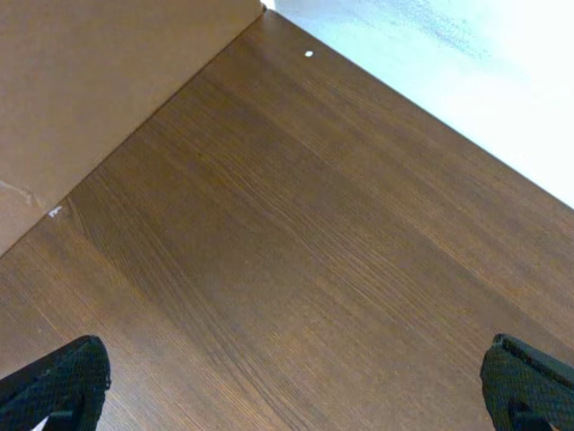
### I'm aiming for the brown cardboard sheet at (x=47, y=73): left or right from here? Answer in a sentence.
In the photo, the brown cardboard sheet at (x=47, y=73) is found to the left of the gripper.

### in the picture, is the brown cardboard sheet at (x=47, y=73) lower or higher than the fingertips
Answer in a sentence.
In the picture, the brown cardboard sheet at (x=47, y=73) appears higher than the fingertips.

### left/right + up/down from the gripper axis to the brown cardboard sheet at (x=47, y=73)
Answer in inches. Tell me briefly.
Move 10.3 inches left and 1.2 inches up.

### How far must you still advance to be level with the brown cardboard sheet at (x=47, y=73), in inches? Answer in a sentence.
Depth-wise, along the approach, the brown cardboard sheet at (x=47, y=73) lies in front of the fingers by 13.6 inches.

